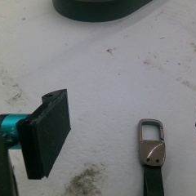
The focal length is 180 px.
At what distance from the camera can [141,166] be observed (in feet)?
0.45

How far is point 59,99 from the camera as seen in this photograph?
9.5 cm

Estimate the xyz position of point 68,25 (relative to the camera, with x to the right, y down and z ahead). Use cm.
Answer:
(-4.2, -10.8, 27.0)

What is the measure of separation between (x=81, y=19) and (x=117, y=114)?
0.18 metres

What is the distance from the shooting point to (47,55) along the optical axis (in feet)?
0.75

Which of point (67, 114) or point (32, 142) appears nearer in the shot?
point (32, 142)

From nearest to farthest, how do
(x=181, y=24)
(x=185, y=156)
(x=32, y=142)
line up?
(x=32, y=142) < (x=185, y=156) < (x=181, y=24)

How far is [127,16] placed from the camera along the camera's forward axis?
28.1 cm

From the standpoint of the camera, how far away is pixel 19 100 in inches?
7.34

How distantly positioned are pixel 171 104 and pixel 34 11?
26.3 cm

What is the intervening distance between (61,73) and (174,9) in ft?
0.75

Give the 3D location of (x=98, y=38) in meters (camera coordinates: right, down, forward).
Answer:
(0.001, -0.082, 0.246)

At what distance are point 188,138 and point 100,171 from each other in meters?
0.08

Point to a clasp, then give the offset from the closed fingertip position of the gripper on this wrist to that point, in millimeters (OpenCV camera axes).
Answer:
(151,142), offset (21, 29, 28)

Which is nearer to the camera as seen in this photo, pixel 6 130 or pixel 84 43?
pixel 6 130

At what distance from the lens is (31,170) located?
0.08m

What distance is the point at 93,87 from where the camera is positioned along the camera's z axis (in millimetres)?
191

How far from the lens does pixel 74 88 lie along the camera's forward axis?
0.629 ft
